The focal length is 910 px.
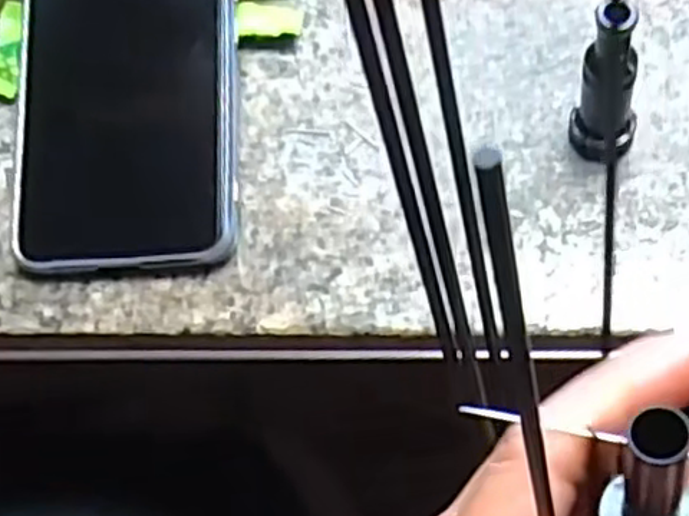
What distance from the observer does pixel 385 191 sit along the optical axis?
337 mm

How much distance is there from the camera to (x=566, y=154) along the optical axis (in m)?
0.330

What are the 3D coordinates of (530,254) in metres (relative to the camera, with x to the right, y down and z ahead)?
(0.067, -0.001, 0.317)

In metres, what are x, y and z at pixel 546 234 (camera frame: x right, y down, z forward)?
(0.073, -0.009, 0.318)

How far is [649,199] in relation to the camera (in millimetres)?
318

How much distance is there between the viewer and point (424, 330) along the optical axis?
312 mm

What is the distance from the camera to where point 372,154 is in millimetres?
344

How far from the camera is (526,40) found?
1.159ft

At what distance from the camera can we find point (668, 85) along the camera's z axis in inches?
13.20

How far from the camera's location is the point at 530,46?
353 mm

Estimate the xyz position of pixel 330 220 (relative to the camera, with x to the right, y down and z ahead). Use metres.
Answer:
(-0.003, -0.014, 0.335)

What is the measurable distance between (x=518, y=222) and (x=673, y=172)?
0.061 m

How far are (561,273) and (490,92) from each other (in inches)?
3.12

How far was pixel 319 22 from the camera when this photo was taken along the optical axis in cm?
37.3
